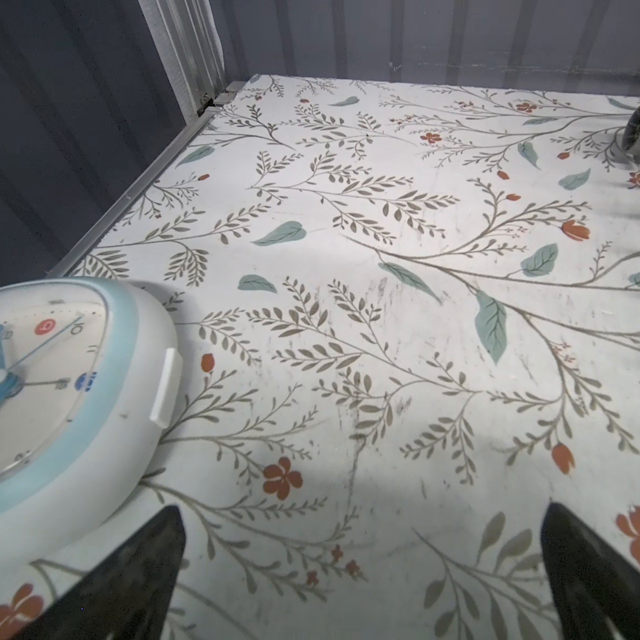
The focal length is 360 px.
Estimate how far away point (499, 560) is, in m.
0.119
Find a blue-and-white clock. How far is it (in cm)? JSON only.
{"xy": [11, 416], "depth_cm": 12.3}
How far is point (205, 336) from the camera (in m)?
0.177
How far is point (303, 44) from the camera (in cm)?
36.6
